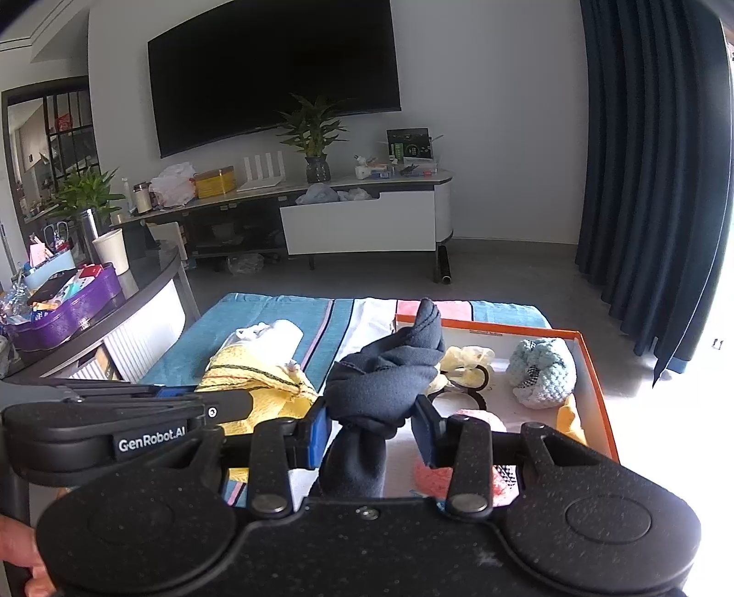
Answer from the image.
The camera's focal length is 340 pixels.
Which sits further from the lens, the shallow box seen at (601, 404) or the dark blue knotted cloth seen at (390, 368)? The shallow box is the more distant one.
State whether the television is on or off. Off
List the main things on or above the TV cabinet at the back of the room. TV, potted plant, white router, yellow box, plastic bag
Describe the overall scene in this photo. A black gripper holds a knotted dark cloth above a striped cloth in a living room. A shallow box with an orange rim holds knitted and fabric items, and a yellow cloth lies to the left. In the background are a wall-mounted TV, a low cabinet with a potted plant, and a dark blue curtain.
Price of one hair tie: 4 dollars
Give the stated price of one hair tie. 4 dollars
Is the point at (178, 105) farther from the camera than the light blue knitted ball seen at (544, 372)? yes
